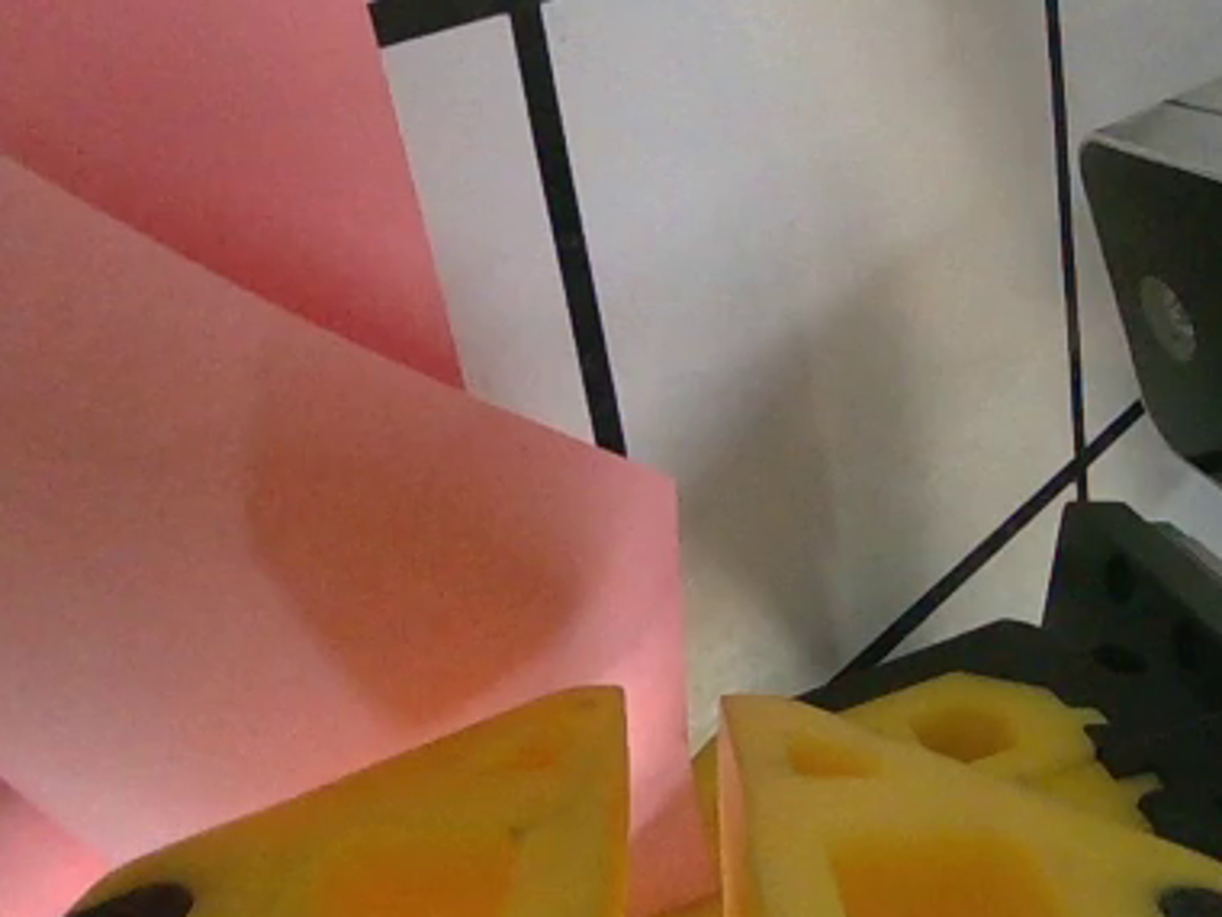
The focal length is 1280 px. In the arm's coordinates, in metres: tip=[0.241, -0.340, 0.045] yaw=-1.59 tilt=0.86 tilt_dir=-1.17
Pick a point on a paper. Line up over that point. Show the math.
Paper: at (175, 548)
Where the gripper would land: (425, 638)
Error right in the image ≈ -0.022 m
Error up in the image ≈ 0.014 m
Image right, in the arm's axes = (cos(yaw), sin(yaw)) = (cos(-1.59), sin(-1.59)) = (-0.019, -1.000)
Image up, in the arm's axes = (-sin(yaw), cos(yaw)) = (1.000, -0.019)
Move = error right × image right + error up × image up = -0.022 × (-0.019, -1.000) + 0.014 × (1.000, -0.019) = (0.014, 0.022) m
Target = tip + move = (0.241, -0.340) + (0.014, 0.022) = (0.255, -0.318) m
Length of the move = √(0.014² + 0.022²) = 0.026 m
Lined up before moving (within 0.02 m)? 0.026 ≥ 0.02, so no
